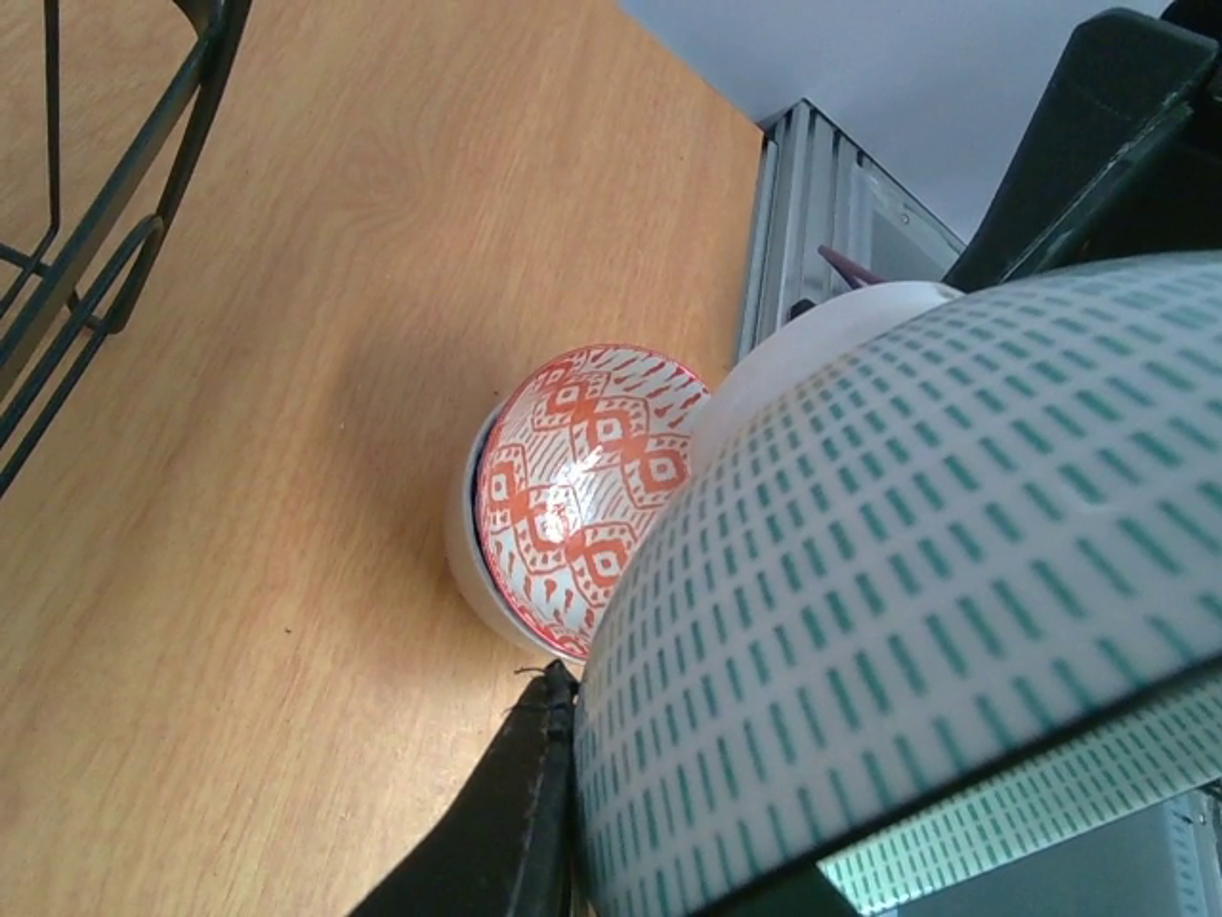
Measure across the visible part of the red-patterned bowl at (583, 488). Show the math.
Actual span ≈ 11.7 cm
Edge pixels: (487, 625), (641, 347)
Span in the image = sqrt((641 - 487)^2 + (625 - 347)^2) = 318 px
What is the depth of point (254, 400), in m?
0.287
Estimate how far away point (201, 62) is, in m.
0.152
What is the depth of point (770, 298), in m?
0.500
